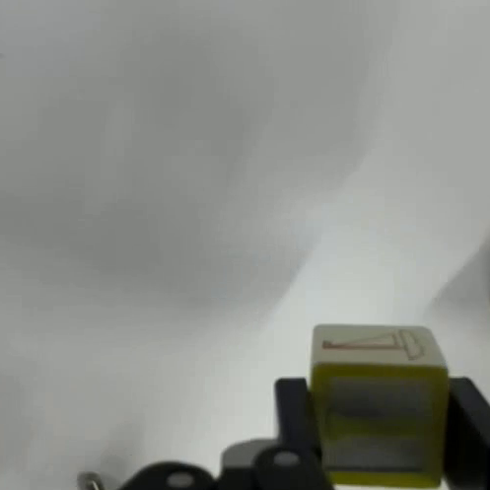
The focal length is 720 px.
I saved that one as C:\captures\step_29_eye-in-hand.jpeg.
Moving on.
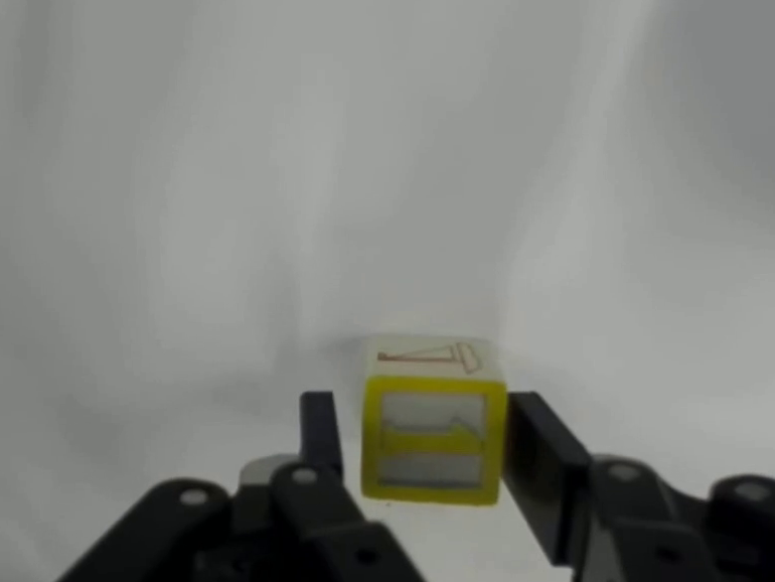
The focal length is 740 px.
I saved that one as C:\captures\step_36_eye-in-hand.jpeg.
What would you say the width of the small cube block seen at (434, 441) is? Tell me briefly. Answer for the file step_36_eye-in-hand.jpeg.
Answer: 3.1 centimetres
